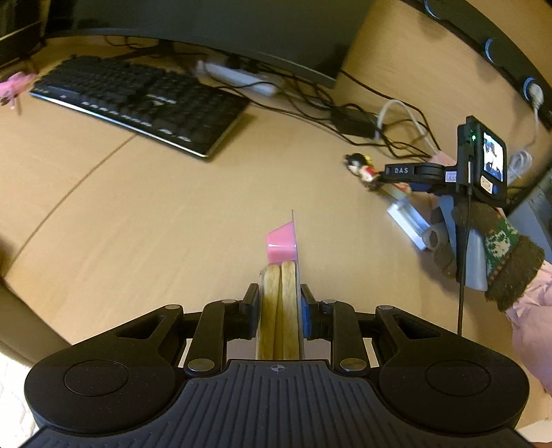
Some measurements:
the pale flat box @ (407, 222) range from camera	331 mm.
measured depth of the spot at pixel (239, 342)	189 mm.
proximity winner the dark monitor @ (214, 31) vs the spot at pixel (358, 24)	The spot at pixel (358, 24).
depth at the black adapter @ (353, 122)	442 mm.
the small dark-haired figurine @ (361, 169) vs the snack pack @ (281, 275) nearer camera	The snack pack.
real distance the pale flat box @ (407, 222) to the snack pack @ (281, 275)	256 mm.
